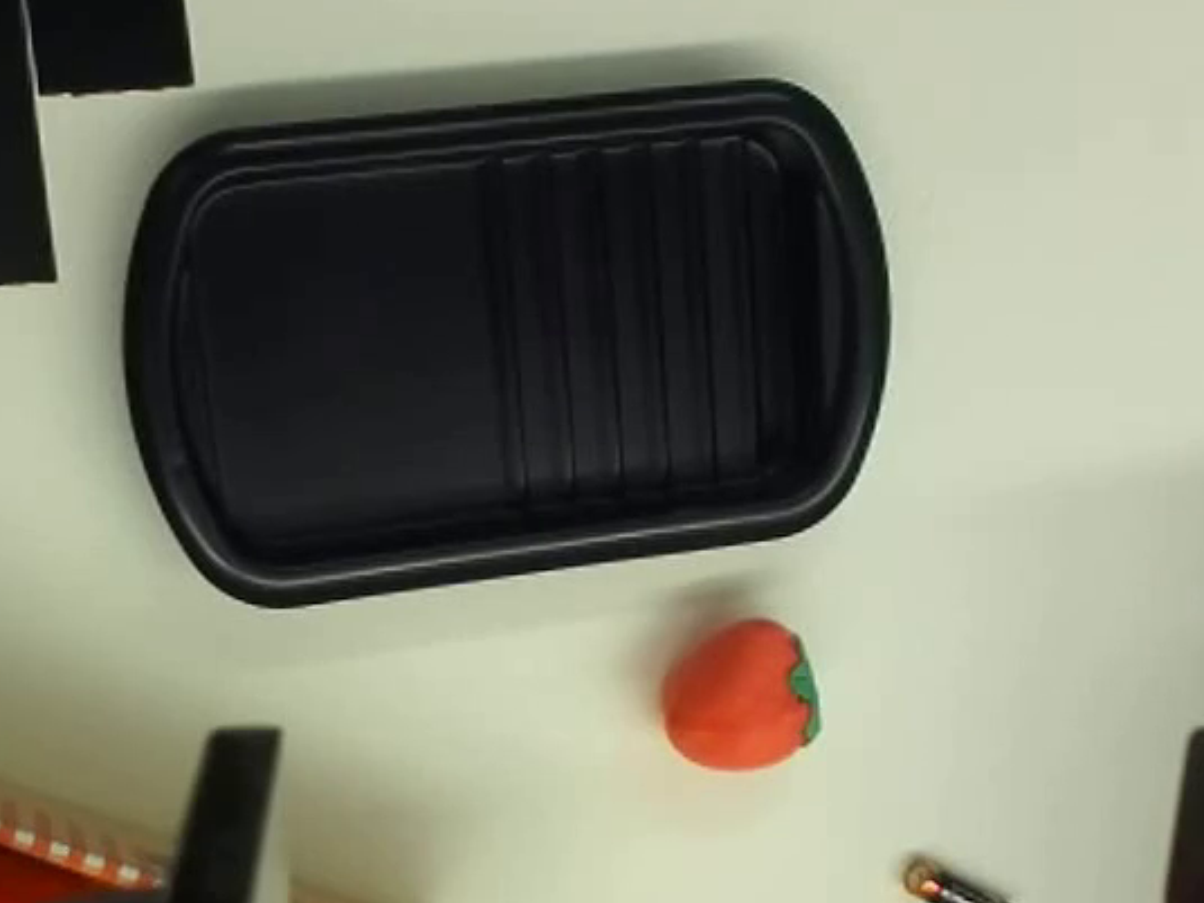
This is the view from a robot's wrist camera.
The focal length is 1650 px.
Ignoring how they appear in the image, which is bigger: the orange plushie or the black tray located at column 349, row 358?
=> The black tray
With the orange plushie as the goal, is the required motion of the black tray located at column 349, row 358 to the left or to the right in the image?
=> Right
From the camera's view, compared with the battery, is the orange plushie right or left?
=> Left
